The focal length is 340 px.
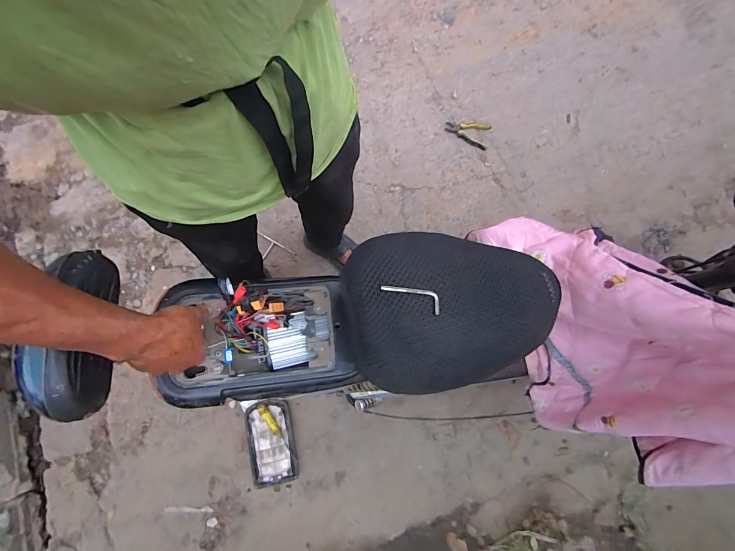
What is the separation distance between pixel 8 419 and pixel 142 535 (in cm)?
64.3

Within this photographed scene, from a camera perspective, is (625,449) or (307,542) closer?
(307,542)

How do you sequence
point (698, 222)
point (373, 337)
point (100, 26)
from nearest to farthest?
1. point (100, 26)
2. point (373, 337)
3. point (698, 222)

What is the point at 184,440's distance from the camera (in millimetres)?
1146

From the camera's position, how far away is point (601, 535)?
1.186m

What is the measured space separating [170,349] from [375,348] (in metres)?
0.233

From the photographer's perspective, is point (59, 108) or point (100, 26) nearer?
point (100, 26)

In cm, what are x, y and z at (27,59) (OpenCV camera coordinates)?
(-18.9, -12.0, 19.2)

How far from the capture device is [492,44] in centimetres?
158.0

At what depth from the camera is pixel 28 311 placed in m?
0.283

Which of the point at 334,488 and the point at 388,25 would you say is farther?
the point at 388,25

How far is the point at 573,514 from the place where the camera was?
1.205m

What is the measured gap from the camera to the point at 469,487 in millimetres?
1188

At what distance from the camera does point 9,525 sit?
1.139 m

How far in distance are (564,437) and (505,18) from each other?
1.832 metres

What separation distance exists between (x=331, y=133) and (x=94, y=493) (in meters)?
1.396

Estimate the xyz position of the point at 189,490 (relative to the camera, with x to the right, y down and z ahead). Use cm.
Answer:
(-58.3, 70.3, 113.0)

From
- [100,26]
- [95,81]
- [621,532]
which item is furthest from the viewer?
[621,532]

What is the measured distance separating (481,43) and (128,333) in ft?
6.015

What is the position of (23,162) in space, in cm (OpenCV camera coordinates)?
(-134.2, -43.9, 134.6)

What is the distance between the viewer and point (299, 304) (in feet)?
2.049

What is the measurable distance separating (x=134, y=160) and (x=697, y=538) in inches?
76.13

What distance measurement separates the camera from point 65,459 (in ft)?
3.764
